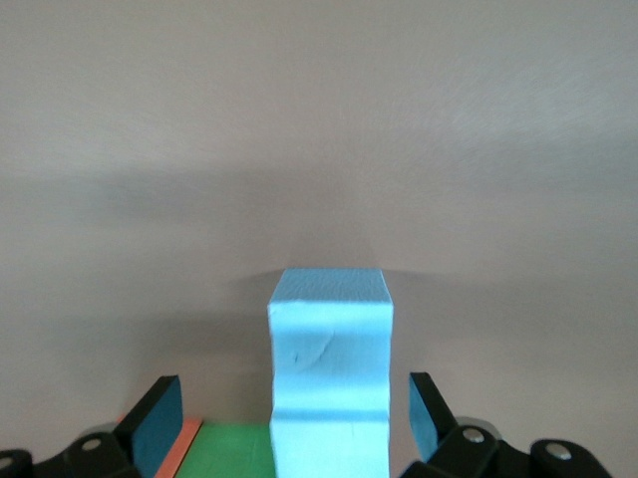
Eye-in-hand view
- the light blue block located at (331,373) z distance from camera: 19.0cm
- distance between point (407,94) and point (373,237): 8.6cm
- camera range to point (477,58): 21.5cm
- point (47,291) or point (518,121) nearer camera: Point (518,121)
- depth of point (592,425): 26.0cm
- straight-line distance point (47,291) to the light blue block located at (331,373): 20.9cm
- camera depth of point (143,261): 25.2cm
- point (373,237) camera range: 24.0cm
